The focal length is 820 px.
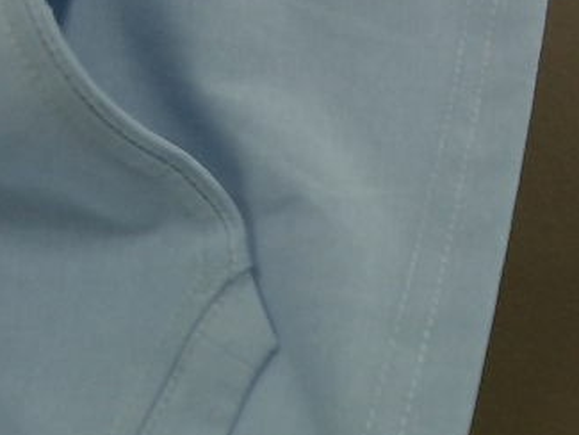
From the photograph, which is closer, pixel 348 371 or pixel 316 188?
pixel 348 371

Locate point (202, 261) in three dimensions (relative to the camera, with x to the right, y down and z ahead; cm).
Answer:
(-2.1, 1.1, 20.2)

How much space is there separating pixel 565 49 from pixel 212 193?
10.0 centimetres

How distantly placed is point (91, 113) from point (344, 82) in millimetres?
64

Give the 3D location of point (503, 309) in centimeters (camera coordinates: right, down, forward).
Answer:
(5.6, 2.4, 21.5)

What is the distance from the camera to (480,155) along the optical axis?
0.666 feet

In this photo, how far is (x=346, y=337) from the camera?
7.25 inches

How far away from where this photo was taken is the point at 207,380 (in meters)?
0.19

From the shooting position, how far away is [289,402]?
0.596 feet

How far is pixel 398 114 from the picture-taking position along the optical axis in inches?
8.21

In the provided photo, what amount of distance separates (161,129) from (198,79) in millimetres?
16

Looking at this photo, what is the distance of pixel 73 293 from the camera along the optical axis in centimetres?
20.5

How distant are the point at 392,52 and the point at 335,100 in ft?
0.06

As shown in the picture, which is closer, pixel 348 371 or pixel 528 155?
pixel 348 371

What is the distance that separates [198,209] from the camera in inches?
8.07

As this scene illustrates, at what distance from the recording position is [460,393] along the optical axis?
176 mm

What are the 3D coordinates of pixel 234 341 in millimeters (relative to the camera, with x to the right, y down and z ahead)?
(-13, 29, 192)

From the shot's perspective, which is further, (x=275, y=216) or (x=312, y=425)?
(x=275, y=216)

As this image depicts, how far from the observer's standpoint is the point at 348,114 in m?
0.21

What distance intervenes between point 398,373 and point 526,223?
0.204ft

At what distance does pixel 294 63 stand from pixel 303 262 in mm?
53
